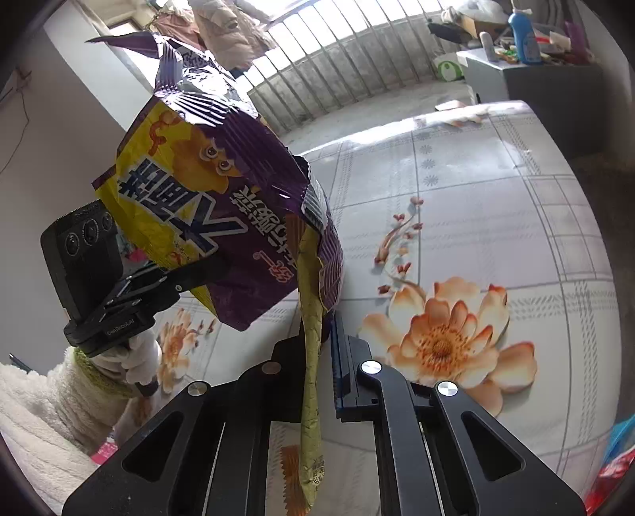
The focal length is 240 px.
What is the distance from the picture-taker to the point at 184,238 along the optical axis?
0.130 meters

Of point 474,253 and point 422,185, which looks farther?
point 422,185

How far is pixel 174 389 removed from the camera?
21.9cm

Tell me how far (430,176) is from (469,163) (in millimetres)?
42

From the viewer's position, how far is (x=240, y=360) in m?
0.194

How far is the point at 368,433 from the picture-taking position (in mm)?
113

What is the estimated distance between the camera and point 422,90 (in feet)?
4.436

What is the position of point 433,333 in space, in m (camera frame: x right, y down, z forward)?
(0.065, 0.043, 0.129)

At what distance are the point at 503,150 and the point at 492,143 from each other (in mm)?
17

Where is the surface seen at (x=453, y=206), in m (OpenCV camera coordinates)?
(0.103, -0.043, 0.171)

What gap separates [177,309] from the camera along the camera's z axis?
1.027 ft

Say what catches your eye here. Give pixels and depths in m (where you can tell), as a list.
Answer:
- flowered table (476, 191): 0.165 m
- yellow packet (312, 357)

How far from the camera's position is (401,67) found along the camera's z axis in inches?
55.17

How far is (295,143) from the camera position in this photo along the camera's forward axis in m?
1.811

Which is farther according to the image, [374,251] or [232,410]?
[374,251]

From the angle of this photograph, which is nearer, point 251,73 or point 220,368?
point 220,368

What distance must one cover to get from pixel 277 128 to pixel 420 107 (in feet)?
4.598

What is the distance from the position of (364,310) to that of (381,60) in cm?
205.5
